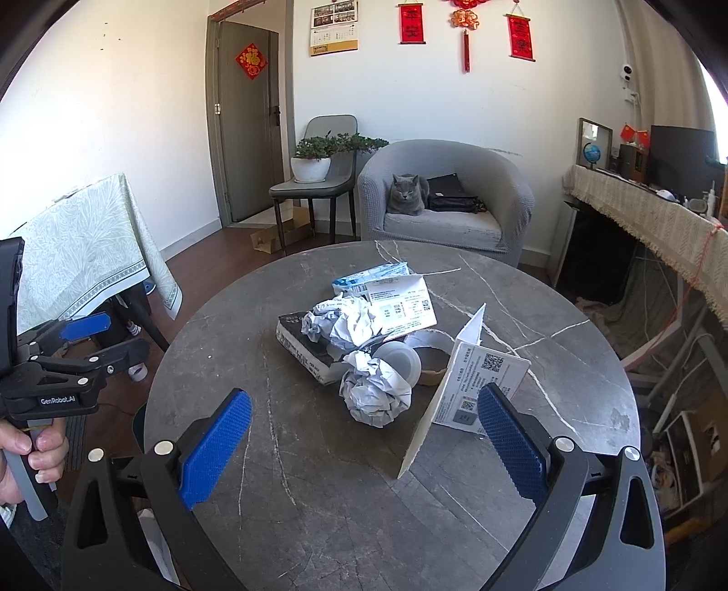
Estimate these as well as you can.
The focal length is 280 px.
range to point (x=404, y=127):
137.4 cm
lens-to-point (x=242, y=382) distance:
21.3 cm
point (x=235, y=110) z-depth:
184.4 cm
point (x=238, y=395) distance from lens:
9.7 cm
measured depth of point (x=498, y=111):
113.1 cm
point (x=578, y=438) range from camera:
15.1 cm
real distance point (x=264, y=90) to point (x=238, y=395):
302.3 cm
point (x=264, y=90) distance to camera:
200.5 cm
